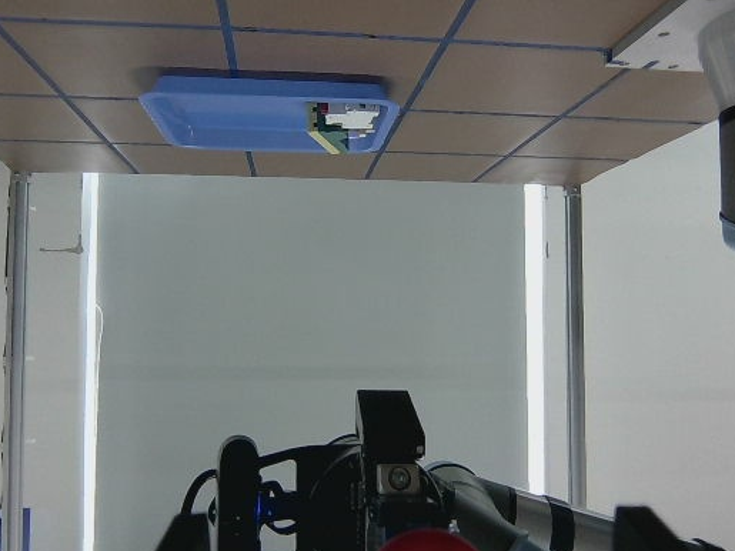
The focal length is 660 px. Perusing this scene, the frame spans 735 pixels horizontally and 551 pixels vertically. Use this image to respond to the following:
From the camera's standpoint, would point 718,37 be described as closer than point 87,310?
Yes

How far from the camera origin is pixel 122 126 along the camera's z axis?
3.436 feet

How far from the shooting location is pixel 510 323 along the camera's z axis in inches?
101.60

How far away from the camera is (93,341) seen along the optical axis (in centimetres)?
240.6

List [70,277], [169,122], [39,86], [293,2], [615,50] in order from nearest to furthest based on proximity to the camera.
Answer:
[293,2]
[615,50]
[39,86]
[169,122]
[70,277]

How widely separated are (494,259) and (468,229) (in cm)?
15.4

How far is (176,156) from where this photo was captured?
1.233 metres

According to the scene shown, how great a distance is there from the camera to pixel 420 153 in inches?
48.13

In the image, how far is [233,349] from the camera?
96.94 inches

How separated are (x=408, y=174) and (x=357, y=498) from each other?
1.105m

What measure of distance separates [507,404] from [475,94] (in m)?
1.854

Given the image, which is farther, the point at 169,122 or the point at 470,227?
the point at 470,227

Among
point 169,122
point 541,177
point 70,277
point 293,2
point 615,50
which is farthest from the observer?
point 70,277

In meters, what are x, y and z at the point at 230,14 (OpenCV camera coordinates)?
(-0.139, -0.264, 0.674)

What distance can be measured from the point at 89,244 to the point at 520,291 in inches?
64.16

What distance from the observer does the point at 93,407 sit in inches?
94.13

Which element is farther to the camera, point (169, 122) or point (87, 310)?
point (87, 310)

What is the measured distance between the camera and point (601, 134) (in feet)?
3.660

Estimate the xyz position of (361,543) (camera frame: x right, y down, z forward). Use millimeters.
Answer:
(-3, 133, 329)

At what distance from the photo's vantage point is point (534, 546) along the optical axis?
1.604ft

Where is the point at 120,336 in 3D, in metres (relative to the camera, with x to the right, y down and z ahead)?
(-0.905, 0.223, 2.421)

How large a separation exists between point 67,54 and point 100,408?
190.0cm

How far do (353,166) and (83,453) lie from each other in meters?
1.690
